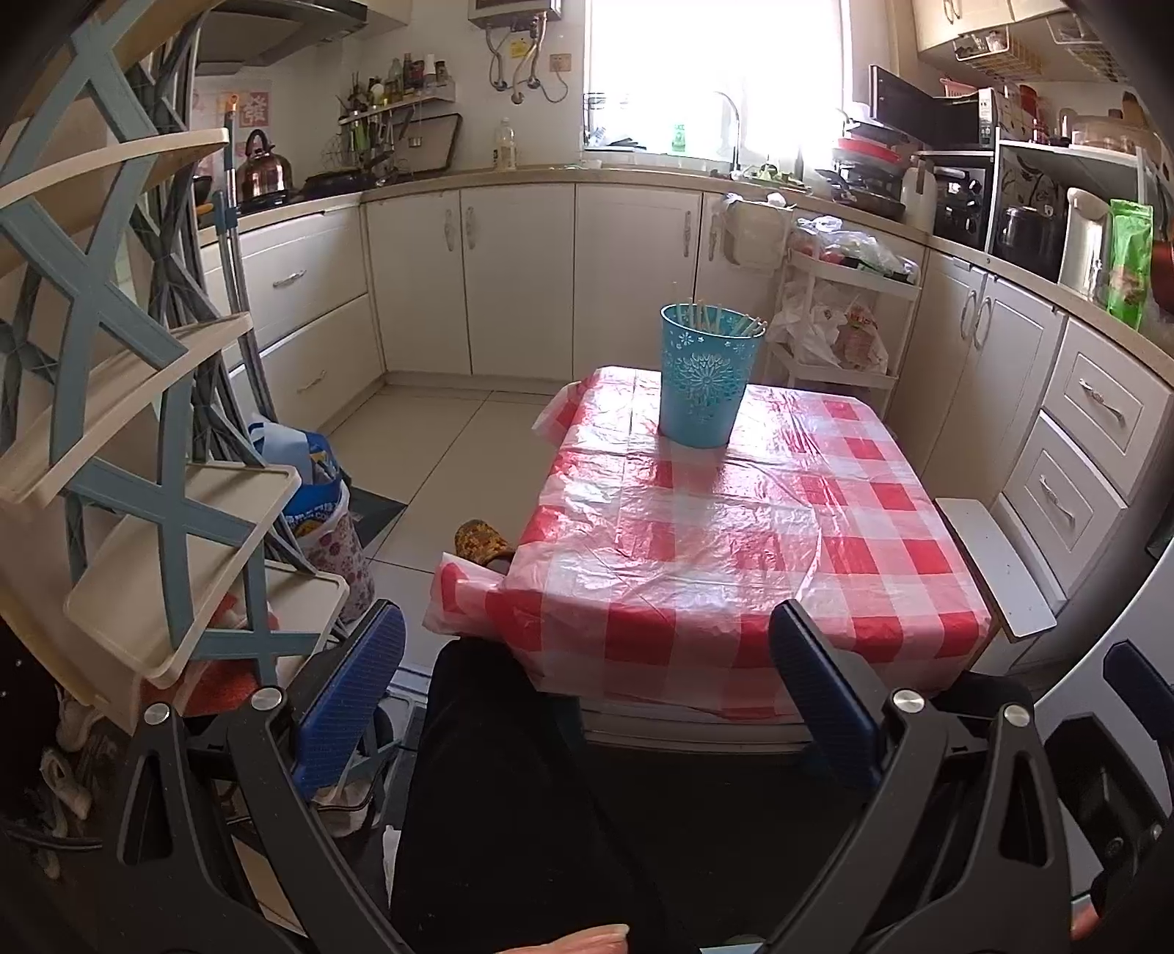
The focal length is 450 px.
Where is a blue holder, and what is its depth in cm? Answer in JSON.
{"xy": [709, 375], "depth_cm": 50.7}
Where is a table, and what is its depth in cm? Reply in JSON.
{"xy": [734, 558], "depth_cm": 41.3}
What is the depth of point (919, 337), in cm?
109.1
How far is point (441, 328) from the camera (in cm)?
148.9
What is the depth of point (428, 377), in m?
1.624
